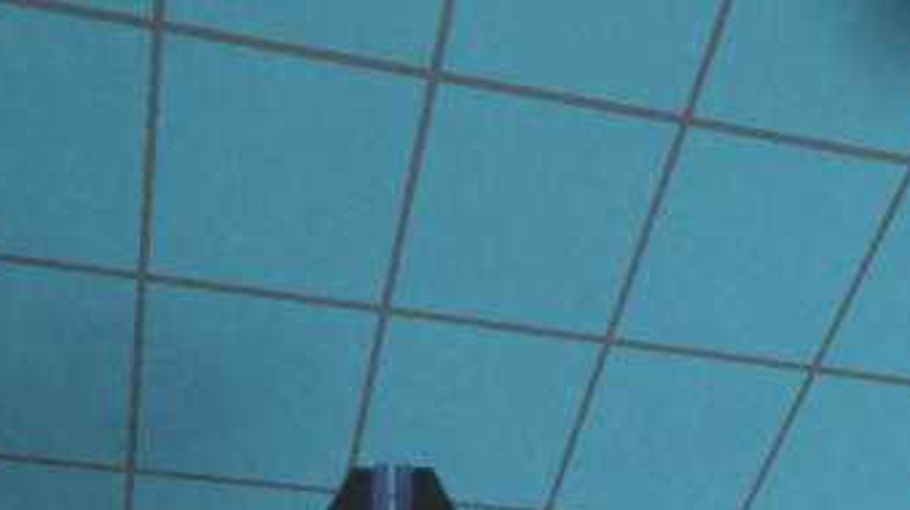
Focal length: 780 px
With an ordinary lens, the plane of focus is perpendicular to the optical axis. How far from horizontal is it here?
about 26 deg
